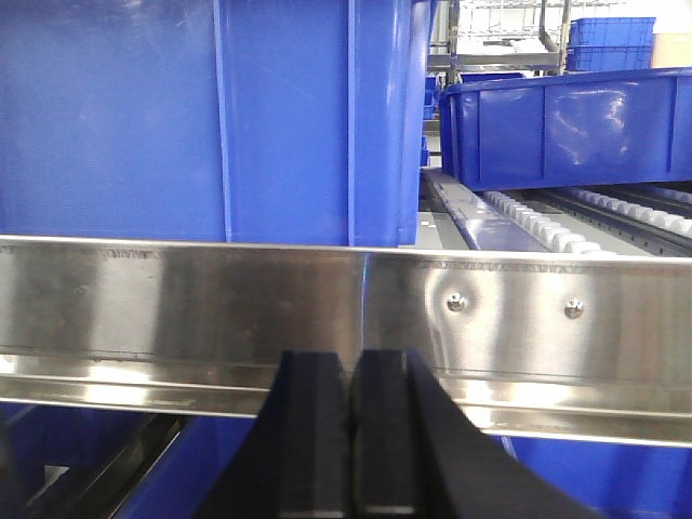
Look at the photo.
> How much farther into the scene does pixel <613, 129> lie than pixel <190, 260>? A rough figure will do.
approx. 507 mm
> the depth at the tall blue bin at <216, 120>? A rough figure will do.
approx. 278 mm
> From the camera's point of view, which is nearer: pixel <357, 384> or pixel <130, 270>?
pixel <357, 384>
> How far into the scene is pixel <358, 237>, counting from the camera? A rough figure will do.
approx. 286 mm
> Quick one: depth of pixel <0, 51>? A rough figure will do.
approx. 282 mm
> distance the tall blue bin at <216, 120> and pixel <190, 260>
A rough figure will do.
approx. 77 mm
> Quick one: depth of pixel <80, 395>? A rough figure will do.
approx. 303 mm
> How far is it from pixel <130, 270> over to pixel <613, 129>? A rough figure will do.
approx. 743 mm
